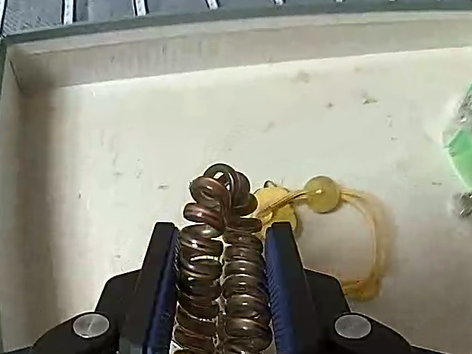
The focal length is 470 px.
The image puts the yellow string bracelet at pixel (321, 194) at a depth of 169 mm.
